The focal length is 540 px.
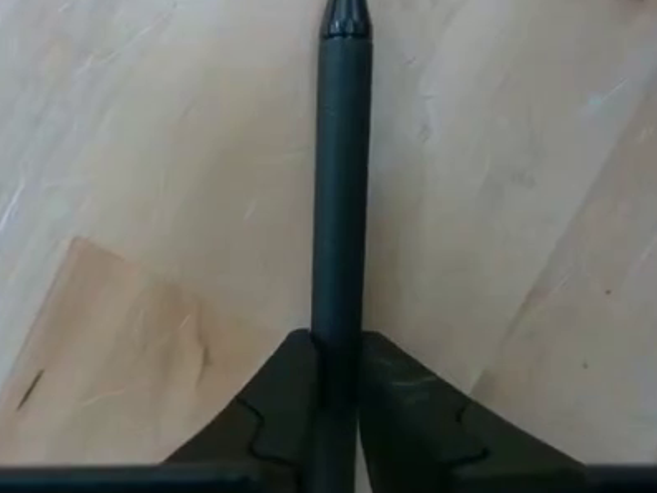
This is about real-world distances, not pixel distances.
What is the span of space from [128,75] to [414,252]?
0.210 feet

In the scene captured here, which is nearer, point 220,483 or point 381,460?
point 220,483

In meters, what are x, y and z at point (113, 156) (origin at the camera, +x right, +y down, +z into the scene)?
(-0.040, -0.017, 0.098)

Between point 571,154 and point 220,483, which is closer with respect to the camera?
point 220,483

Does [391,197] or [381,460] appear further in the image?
[391,197]

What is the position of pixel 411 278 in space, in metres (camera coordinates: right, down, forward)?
(0.016, 0.007, 0.109)

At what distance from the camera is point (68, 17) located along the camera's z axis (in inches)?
3.69

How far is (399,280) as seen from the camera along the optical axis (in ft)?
0.36

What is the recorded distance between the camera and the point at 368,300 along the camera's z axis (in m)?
0.11

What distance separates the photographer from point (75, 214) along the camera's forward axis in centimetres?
9.8

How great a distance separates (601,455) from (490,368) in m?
0.03

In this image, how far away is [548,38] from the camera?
10.8cm

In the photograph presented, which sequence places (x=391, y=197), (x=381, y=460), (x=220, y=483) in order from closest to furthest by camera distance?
(x=220, y=483) < (x=381, y=460) < (x=391, y=197)

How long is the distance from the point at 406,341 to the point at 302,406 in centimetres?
4.3

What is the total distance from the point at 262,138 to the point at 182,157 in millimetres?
15

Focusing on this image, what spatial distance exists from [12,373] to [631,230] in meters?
0.13

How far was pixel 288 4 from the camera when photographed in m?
0.10

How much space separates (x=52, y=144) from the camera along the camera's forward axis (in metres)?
0.10

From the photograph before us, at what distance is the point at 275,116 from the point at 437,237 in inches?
1.56

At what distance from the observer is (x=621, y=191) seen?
114mm

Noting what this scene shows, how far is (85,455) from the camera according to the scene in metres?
0.10

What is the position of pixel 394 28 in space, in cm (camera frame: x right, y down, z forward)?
(1.2, -4.1, 10.3)

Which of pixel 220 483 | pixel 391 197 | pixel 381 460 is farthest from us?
pixel 391 197
